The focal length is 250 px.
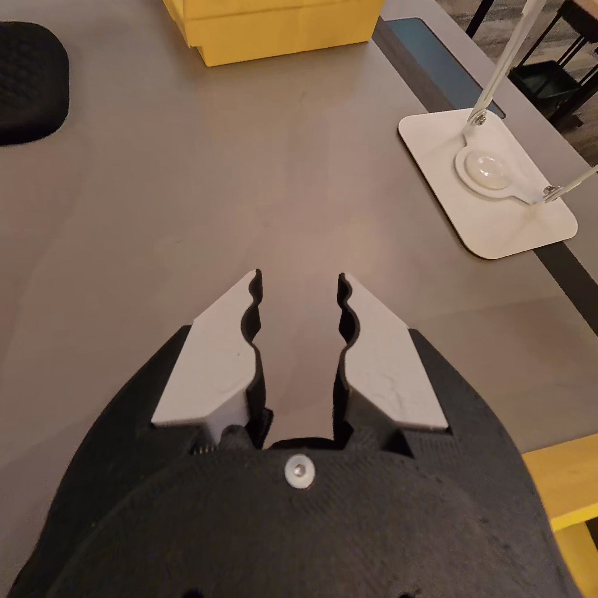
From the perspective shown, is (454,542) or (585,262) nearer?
(454,542)

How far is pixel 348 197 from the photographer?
0.960 ft

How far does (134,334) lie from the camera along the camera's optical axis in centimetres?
21.7

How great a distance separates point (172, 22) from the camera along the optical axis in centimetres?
36.4

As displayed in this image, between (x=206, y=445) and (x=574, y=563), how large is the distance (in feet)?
1.030

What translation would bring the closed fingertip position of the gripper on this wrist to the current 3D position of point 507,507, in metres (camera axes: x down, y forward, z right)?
(0.055, -0.104, 0.040)

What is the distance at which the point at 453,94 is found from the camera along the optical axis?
1.242 ft

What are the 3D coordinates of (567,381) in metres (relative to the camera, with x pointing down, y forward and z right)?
(0.080, 0.245, 0.262)

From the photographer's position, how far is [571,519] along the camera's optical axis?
0.113 metres

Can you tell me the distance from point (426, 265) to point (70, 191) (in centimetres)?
37.9

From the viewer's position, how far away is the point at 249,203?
275mm

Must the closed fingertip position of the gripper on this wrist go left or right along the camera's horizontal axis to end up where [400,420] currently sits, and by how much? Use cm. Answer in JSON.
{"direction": "right", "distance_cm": 2.5}

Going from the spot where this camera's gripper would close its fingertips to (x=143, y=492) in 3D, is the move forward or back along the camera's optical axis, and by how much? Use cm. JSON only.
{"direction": "back", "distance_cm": 10.6}

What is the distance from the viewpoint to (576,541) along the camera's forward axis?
0.647ft

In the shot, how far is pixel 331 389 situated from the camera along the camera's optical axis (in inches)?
8.66

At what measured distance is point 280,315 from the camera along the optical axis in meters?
0.237

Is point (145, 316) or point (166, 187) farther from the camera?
point (166, 187)

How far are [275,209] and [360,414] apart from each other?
0.249m

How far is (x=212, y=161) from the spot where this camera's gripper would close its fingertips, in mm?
222

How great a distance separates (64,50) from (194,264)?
0.340m

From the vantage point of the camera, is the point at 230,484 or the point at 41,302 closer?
the point at 230,484

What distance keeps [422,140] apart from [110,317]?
41.3 cm

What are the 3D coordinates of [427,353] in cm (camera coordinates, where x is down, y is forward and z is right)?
(1.8, 8.3, 4.2)

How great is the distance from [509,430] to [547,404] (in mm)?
50

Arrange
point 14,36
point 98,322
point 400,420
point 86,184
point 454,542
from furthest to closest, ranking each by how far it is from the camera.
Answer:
1. point 14,36
2. point 86,184
3. point 98,322
4. point 400,420
5. point 454,542

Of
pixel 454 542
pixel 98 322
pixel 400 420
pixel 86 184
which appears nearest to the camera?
pixel 454 542

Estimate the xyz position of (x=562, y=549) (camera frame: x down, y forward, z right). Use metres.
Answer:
(0.195, 0.195, 0.205)
